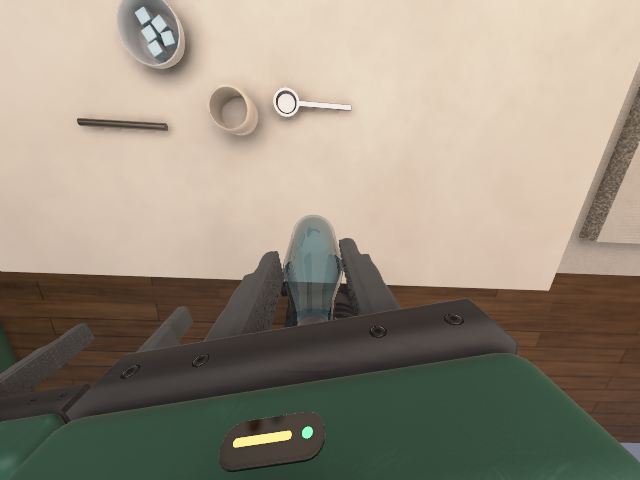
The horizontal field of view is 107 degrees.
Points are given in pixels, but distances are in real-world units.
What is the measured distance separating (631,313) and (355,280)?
2653mm

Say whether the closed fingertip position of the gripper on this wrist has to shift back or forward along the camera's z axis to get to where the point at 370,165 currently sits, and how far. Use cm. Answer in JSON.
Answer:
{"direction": "forward", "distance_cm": 37.4}

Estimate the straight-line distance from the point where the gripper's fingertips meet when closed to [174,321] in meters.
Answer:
0.173

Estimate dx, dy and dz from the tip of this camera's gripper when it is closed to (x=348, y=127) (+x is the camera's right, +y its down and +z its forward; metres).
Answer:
(0.071, -0.267, 0.348)

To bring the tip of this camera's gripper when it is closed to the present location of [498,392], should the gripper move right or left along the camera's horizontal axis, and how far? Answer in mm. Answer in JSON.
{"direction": "right", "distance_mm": 40}

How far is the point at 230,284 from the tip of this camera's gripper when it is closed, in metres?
1.444

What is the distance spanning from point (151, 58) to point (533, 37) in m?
0.782

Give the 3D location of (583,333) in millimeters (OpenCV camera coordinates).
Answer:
(1859, 660, 1675)

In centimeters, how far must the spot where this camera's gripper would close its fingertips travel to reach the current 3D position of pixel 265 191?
42.8

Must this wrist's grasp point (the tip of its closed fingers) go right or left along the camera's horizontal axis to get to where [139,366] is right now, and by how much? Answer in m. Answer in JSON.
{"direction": "left", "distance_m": 0.045}

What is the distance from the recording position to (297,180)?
566 mm

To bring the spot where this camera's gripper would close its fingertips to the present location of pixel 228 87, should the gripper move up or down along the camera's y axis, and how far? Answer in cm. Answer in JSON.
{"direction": "up", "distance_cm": 30.4}

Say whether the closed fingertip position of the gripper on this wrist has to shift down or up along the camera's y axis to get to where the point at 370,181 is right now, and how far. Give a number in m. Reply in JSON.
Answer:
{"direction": "up", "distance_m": 0.156}

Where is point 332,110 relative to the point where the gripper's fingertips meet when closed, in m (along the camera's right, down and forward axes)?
(0.035, -0.299, 0.336)

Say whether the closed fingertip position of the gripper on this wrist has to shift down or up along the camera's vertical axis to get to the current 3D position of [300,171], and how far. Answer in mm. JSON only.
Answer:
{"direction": "up", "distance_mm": 176}

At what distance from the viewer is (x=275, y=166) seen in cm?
55.5

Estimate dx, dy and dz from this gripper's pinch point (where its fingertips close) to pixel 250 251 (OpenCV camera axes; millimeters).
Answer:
(-174, 15, 434)

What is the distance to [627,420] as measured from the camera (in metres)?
1.965

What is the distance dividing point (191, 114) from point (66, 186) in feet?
1.152

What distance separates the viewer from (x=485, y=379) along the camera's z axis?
4.7 cm
